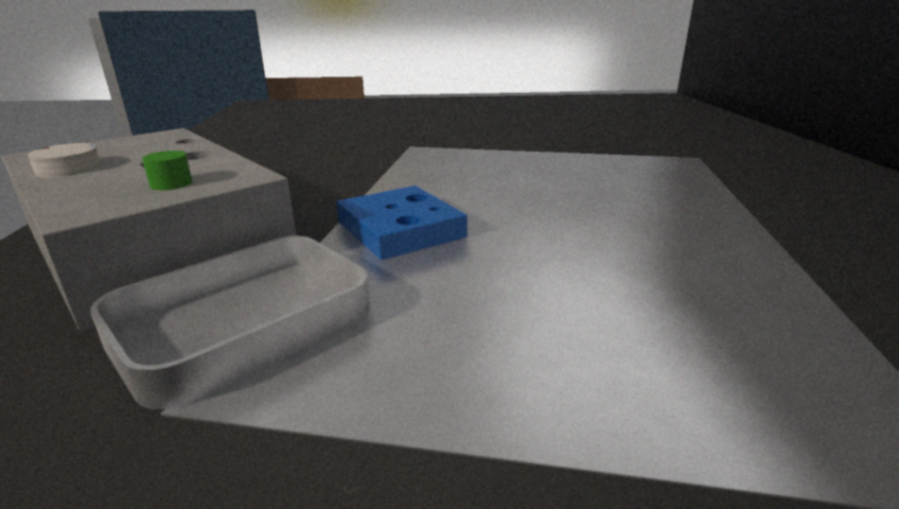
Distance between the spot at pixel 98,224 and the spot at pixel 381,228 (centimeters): 16.3
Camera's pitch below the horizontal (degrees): 26
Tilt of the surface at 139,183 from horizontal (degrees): 0
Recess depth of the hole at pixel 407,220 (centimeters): 0.6
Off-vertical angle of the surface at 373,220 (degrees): 90
